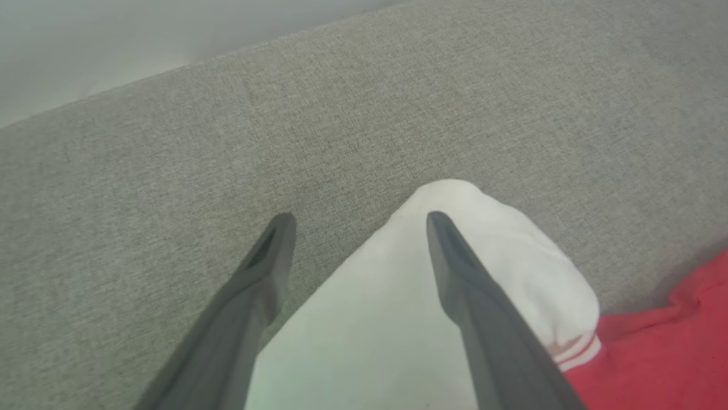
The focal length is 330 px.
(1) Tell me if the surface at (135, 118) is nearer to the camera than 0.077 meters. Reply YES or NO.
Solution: NO.
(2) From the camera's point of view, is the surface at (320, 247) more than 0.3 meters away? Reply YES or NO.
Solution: NO.
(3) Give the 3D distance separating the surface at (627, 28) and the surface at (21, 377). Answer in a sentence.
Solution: The estimated distance from the surface at (21, 377) to the surface at (627, 28) is 0.37 meters.
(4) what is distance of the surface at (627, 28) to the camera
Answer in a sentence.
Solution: The depth of the surface at (627, 28) is 0.21 meters.
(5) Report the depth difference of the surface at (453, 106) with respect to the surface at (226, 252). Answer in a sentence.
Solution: The distance from the camera to the surface at (453, 106) minus the distance to the surface at (226, 252) comes out to 0.03 meters.
